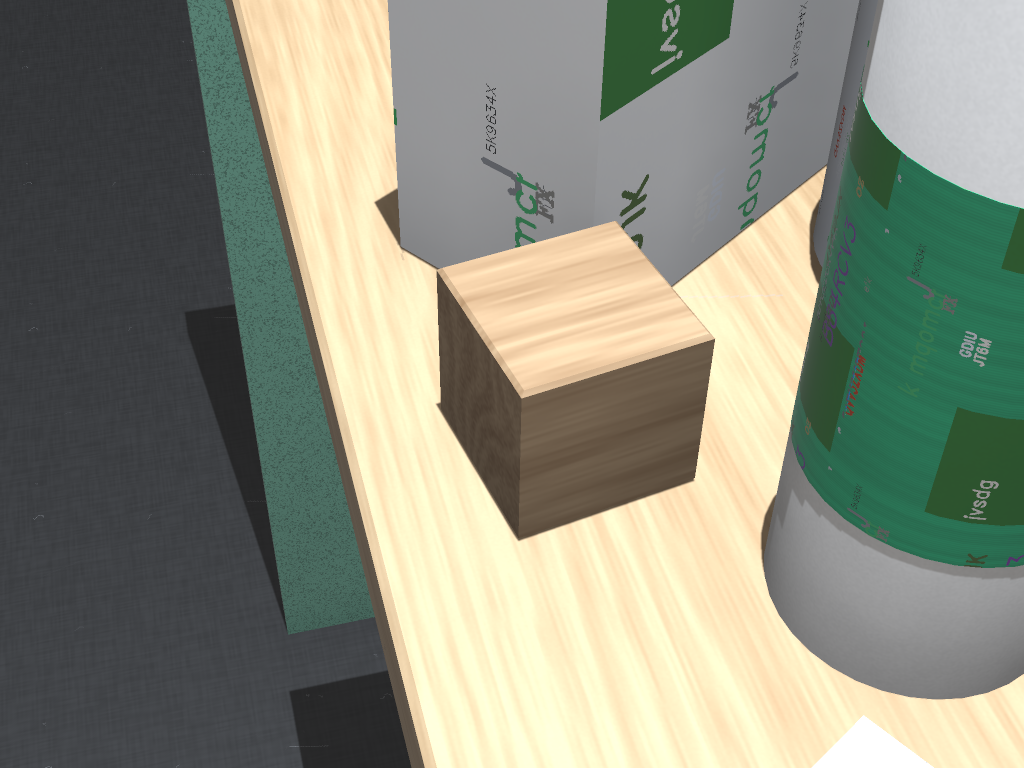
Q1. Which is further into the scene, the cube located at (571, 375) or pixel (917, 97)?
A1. cube located at (571, 375)

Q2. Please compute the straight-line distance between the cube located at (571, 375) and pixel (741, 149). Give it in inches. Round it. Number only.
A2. 4

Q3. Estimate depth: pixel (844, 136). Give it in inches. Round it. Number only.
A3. 13

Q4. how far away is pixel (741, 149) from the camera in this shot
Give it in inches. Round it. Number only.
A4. 14

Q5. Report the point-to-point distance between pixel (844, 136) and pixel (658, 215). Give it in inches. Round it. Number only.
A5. 2

